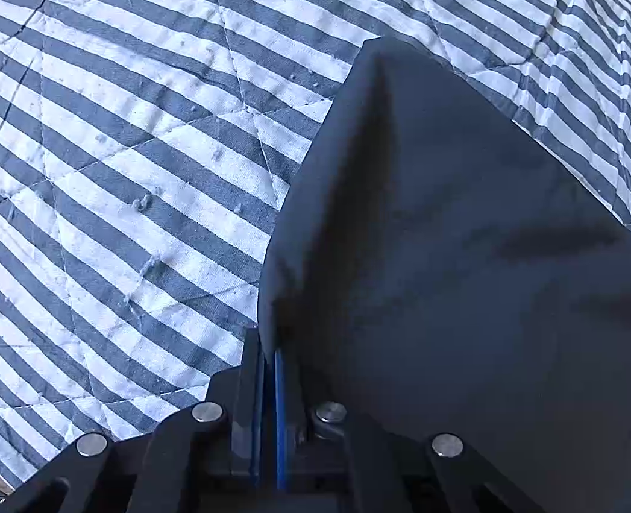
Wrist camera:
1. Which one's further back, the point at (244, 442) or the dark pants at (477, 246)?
The dark pants at (477, 246) is the more distant one.
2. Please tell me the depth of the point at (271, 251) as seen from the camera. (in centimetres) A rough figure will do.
13cm or so.
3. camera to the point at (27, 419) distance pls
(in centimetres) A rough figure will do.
Around 13cm.
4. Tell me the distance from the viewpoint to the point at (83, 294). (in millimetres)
Looks like 136mm.
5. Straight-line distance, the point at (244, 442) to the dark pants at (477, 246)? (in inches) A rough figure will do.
5in
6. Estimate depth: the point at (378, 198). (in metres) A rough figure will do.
The point at (378, 198) sits about 0.14m away.
